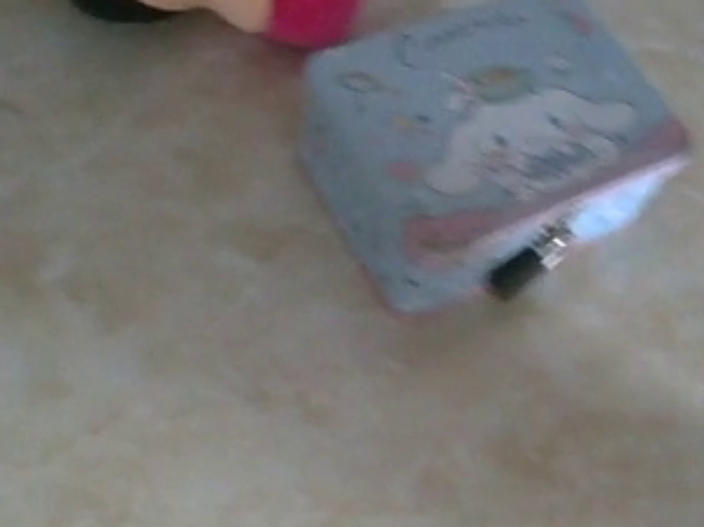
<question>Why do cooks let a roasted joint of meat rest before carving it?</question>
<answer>Resting helps the meat hold on to its juices, so less runs out when it is cut.</answer>
<question>Between pixel (403,184) and pixel (558,272), which is further from where the shot was taken?</question>
<answer>Pixel (558,272)</answer>
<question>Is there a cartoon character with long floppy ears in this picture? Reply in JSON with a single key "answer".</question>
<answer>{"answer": "yes"}</answer>
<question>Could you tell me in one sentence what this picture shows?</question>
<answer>A blurry view of a light blue box decorated with a white cartoon character and fastened with a small dark padlock, resting on a mottled beige surface with part of a pink and skin-toned object at the top edge.</answer>
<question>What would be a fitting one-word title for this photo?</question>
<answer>Locked</answer>
<question>What's the range from the camera to the pale-blue tin at pixel (477,147)?</question>
<answer>45.1cm</answer>
<question>What's the range from the camera to pixel (391,523)?</question>
<answer>42.7cm</answer>
<question>So how far away from us is the tiny dark padlock at pixel (526,268) in this picture?</question>
<answer>47.0cm</answer>
